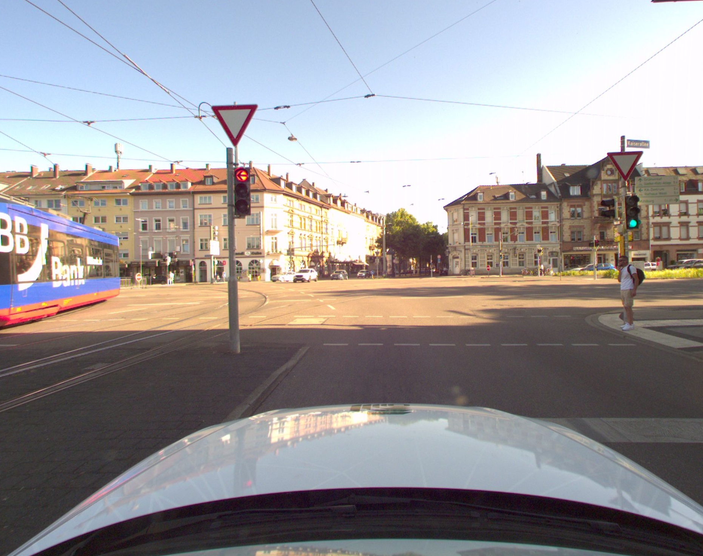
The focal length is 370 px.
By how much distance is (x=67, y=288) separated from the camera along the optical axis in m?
12.7

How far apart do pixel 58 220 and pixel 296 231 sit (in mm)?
52883

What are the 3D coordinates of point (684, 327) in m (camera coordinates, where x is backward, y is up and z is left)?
(-7.67, -1.08, -7.41)

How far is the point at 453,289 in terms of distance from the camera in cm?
2125

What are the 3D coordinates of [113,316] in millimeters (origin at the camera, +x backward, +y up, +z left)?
(-12362, -1211, 7611)

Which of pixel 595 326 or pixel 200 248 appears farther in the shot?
pixel 200 248

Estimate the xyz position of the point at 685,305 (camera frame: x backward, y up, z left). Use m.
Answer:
(-12.03, -0.93, -11.68)

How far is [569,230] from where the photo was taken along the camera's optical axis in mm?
54781

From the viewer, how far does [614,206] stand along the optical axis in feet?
27.9

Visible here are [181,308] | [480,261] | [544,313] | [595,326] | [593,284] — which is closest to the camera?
[595,326]

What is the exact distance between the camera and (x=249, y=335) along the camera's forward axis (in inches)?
318

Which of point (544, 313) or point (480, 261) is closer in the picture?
point (544, 313)

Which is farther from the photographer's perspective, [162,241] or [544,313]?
[162,241]

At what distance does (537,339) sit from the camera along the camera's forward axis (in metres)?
7.25

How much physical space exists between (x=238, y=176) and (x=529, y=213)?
190 ft

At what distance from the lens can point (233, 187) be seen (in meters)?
6.49

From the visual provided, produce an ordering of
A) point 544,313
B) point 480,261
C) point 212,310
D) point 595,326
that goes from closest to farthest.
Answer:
1. point 595,326
2. point 544,313
3. point 212,310
4. point 480,261

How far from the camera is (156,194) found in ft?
196

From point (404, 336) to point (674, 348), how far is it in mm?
4914

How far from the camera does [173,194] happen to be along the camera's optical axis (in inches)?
2353

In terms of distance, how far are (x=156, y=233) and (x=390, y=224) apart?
3771cm

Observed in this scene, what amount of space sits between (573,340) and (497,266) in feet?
171

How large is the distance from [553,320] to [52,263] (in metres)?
14.5
